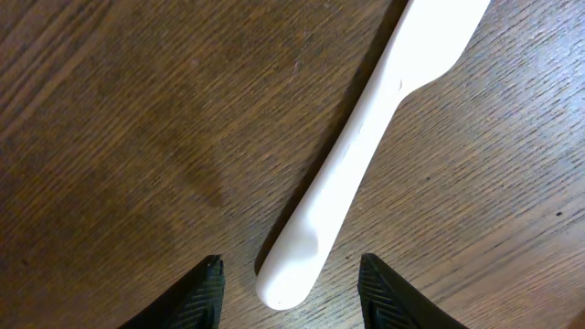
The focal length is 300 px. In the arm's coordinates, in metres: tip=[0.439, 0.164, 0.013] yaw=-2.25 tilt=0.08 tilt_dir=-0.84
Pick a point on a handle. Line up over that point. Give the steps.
Handle: at (291, 269)
Spot straight below the gripper: (290, 242)
Offset right in the image ≈ 0.000 m
Offset up in the image ≈ -0.011 m
Image right, in the arm's axes = (cos(yaw), sin(yaw)) = (cos(-2.25), sin(-2.25)) = (-0.628, -0.778)
Image up, in the arm's axes = (-sin(yaw), cos(yaw)) = (0.778, -0.628)
Move = offset right × image right + offset up × image up = 0.000 × (-0.628, -0.778) + (-0.011) × (0.778, -0.628) = (-0.009, 0.007) m
New position = tip + move = (0.439, 0.164) + (-0.009, 0.007) = (0.430, 0.171) m
Length of the move = √((-0.009)² + 0.007²) = 0.011 m
Lined up to begin with (within 0.02 m)? 0.011 < 0.02, so yes
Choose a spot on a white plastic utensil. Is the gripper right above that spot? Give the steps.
White plastic utensil: at (437, 24)
Spot straight below the gripper: (290, 242)
Offset right in the image ≈ 0.043 m
Offset up in the image ≈ 0.074 m
Image right, in the arm's axes = (cos(yaw), sin(yaw)) = (cos(-2.25), sin(-2.25)) = (-0.628, -0.778)
Image up, in the arm's axes = (-sin(yaw), cos(yaw)) = (0.778, -0.628)
Move = offset right × image right + offset up × image up = 0.043 × (-0.628, -0.778) + 0.074 × (0.778, -0.628) = (0.031, -0.080) m
New position = tip + move = (0.439, 0.164) + (0.031, -0.080) = (0.470, 0.084) m
Length of the move = √(0.031² + (-0.080)²) = 0.086 m
Lined up (within 0.02 m)? 0.086 ≥ 0.02, so no
